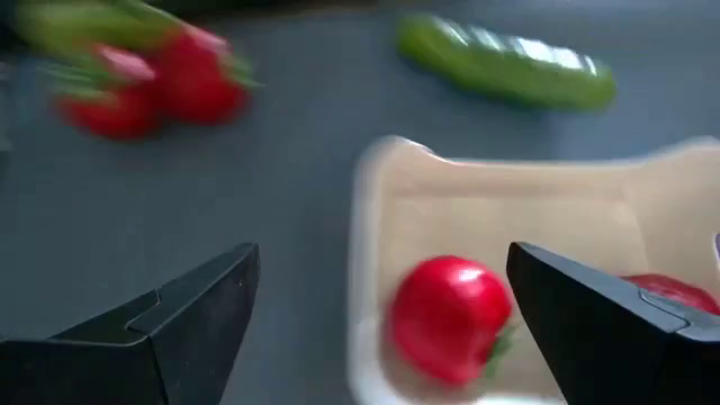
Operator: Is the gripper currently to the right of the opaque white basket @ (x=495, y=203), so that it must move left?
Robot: no
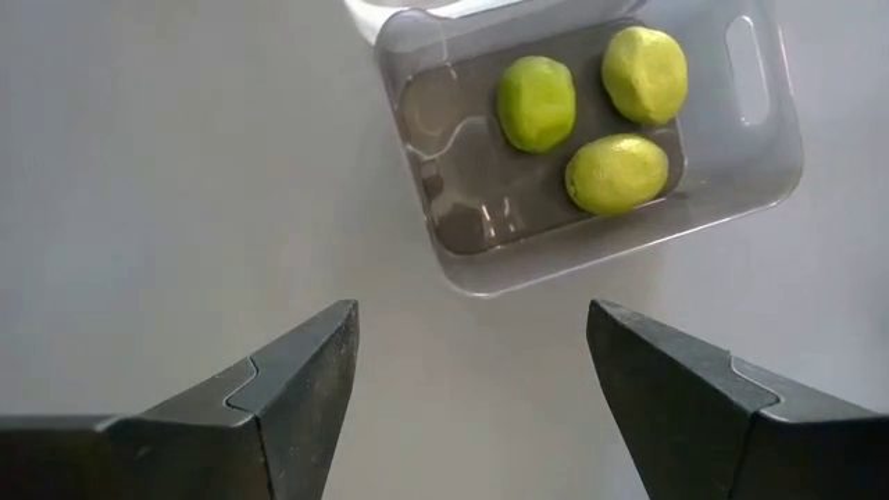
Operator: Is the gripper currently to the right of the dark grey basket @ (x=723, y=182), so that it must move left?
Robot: no
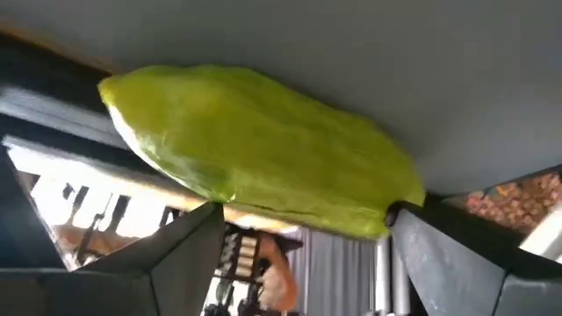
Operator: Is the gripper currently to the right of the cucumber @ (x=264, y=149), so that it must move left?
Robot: yes
